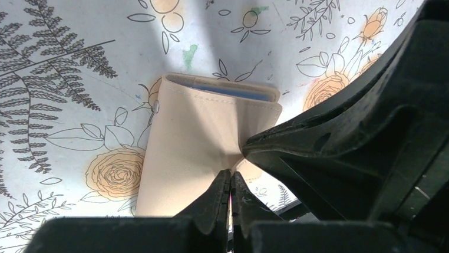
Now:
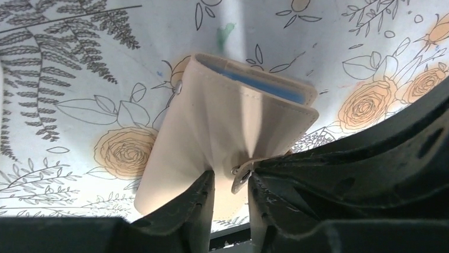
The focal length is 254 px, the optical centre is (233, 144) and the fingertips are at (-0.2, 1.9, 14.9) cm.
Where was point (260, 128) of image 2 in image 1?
[239, 128]
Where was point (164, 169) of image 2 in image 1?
[159, 183]
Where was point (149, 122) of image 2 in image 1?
[134, 142]
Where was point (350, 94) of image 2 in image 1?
[309, 91]
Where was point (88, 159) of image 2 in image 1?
[81, 186]
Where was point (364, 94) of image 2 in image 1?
[321, 89]
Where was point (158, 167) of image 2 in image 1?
[153, 181]
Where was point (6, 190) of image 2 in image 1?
[2, 229]
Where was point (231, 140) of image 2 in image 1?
[216, 144]
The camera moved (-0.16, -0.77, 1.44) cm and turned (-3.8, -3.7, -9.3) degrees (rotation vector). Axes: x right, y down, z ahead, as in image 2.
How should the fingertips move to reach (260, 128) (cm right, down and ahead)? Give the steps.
Match in image 1: (239, 128)
Lens distortion: too large to triangulate
Estimated depth ≈ 13.2 cm
Right of the camera = (x - centre x) * depth / focal length = (260 - 233) * 13.2 / 254 = 1.4 cm
Down from the camera = (y - centre y) * depth / focal length = (128 - 144) * 13.2 / 254 = -0.8 cm
From the fingertips = (right, down, depth) - fingertips = (1.4, -0.8, 13.2) - (-0.2, 1.9, 14.9) = (1.6, -2.7, -1.7) cm
Would closing now pinch that exact spot? no
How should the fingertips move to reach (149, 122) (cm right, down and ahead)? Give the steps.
Match in image 1: (134, 142)
Lens distortion: small
With the camera's turn undone = (134, 142) rotated by (3.8, 3.7, 9.3) degrees = (155, 111)
Parallax in y = 111 - 122 = -11 px
Pixels from centre = 111 - 144 = -33 px
Depth = (focal length * move down - pixels from centre * move ahead) / parallax = (254 * (-0.77) - (-33) * 1.44) / (-11) = (-195.58 - (-47.52)) / (-11) = -148.06 / (-11) = 13.5 cm
Right of the camera = (x - centre x) * depth / focal length = (149 - 233) * 13.5 / 254 = -4.5 cm
Down from the camera = (y - centre y) * depth / focal length = (122 - 144) * 13.5 / 254 = -1.2 cm
From the fingertips = (right, down, depth) - fingertips = (-4.5, -1.2, 13.5) - (-0.2, 1.9, 14.9) = (-4.3, -3.1, -1.4) cm
Would closing now pinch that exact spot? no
